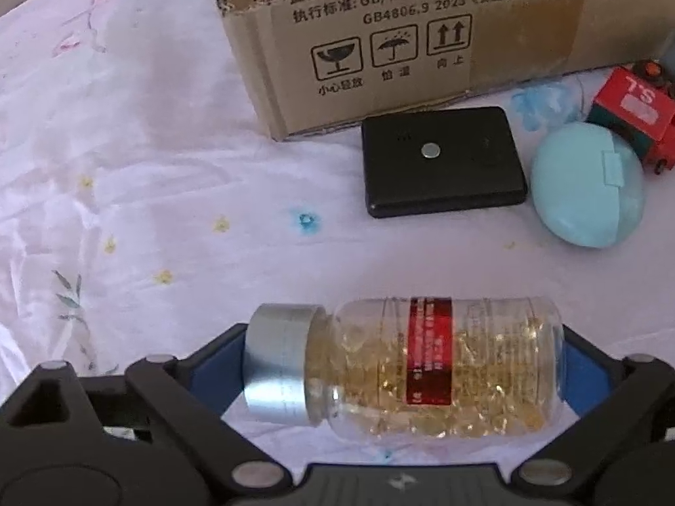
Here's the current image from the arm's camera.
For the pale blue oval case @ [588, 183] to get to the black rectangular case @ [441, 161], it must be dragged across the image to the left.
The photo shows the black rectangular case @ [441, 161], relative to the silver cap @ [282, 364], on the right.
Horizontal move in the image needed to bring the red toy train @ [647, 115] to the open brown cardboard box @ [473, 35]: left.
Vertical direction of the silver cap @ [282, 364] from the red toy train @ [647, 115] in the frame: down
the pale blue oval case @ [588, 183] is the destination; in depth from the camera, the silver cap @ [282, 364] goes farther
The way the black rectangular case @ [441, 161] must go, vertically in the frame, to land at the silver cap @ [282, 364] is down.
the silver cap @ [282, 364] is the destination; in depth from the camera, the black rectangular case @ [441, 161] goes closer
